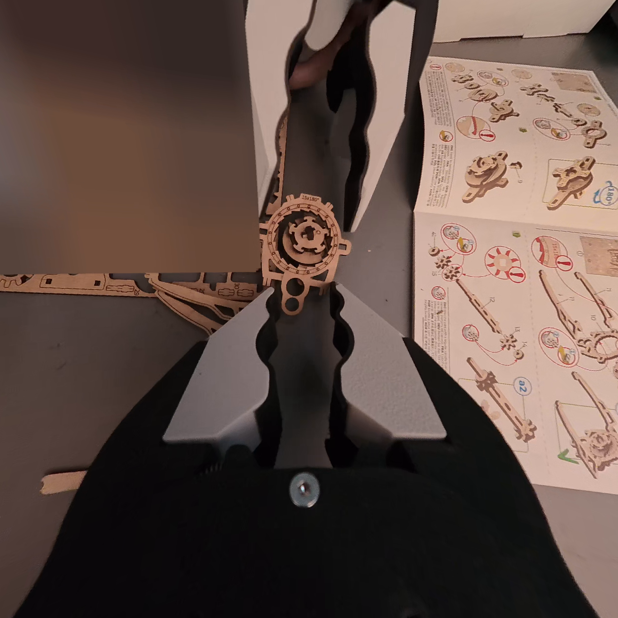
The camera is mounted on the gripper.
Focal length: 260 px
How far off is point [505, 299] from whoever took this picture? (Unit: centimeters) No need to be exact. Point [505, 299] sits about 16 cm away.
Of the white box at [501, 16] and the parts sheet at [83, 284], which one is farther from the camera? That's the white box.
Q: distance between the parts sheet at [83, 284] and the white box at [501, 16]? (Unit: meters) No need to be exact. roughly 0.36 m
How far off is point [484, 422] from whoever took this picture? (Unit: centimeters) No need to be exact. 7 cm, roughly.
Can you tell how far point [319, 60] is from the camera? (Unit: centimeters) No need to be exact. Approximately 16 cm.
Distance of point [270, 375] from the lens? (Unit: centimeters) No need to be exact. It's 8 cm away.
